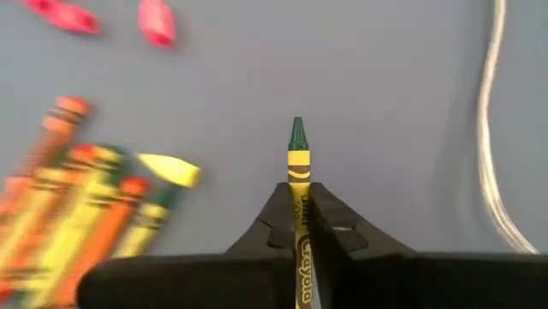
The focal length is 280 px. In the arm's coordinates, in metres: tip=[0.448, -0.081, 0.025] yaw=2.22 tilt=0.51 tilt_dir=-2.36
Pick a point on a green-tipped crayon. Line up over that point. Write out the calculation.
Green-tipped crayon: at (297, 163)
Spot straight below the gripper: (299, 199)
Offset right in the image ≈ -0.001 m
Offset up in the image ≈ 0.015 m
Image right, in the arm's axes = (cos(yaw), sin(yaw)) = (cos(2.22), sin(2.22)) = (-0.605, 0.797)
Image up, in the arm's axes = (-sin(yaw), cos(yaw)) = (-0.797, -0.605)
Move = offset right × image right + offset up × image up = -0.001 × (-0.605, 0.797) + 0.015 × (-0.797, -0.605) = (-0.011, -0.010) m
Target = tip + move = (0.448, -0.081) + (-0.011, -0.010) = (0.437, -0.091) m
Length of the move = √((-0.011)² + (-0.010)²) = 0.015 m
Lined up before the move (within 0.02 m)? 0.015 < 0.02, so yes
